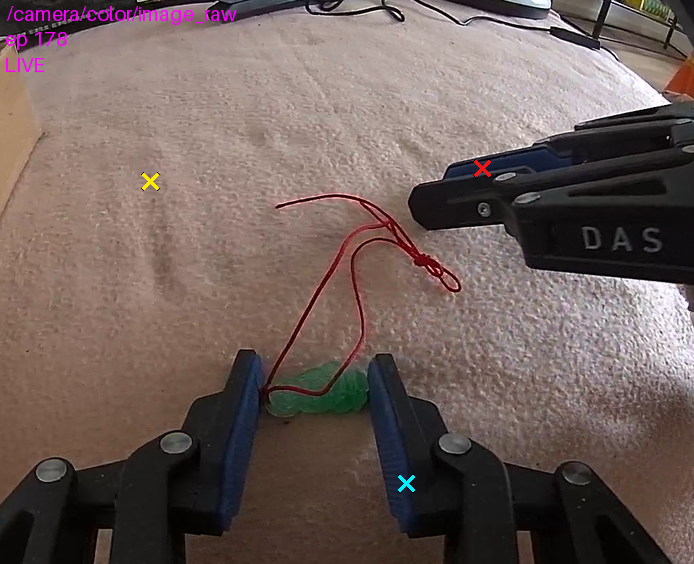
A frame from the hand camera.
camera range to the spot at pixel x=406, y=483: 3.0 inches
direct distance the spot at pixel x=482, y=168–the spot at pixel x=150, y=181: 5.6 inches
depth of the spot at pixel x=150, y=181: 6.6 inches
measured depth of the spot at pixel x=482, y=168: 6.3 inches
